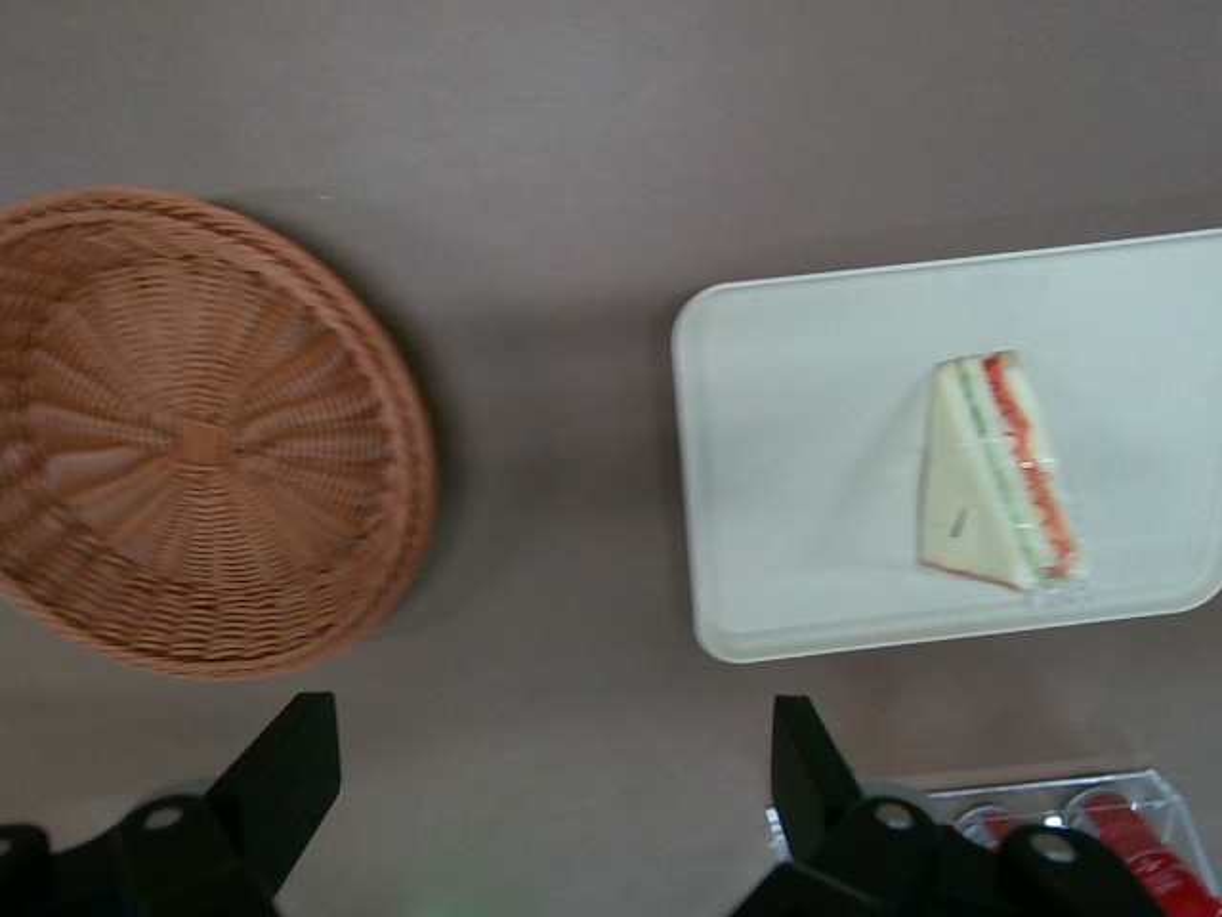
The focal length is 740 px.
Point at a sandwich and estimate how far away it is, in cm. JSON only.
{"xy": [999, 470], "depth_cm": 42.5}
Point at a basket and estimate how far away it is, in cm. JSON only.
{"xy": [193, 430], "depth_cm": 45.3}
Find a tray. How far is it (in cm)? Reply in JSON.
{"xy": [783, 478], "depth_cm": 48.7}
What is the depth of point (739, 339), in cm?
45.2
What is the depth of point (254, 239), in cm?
37.0
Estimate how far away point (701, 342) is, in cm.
45.2
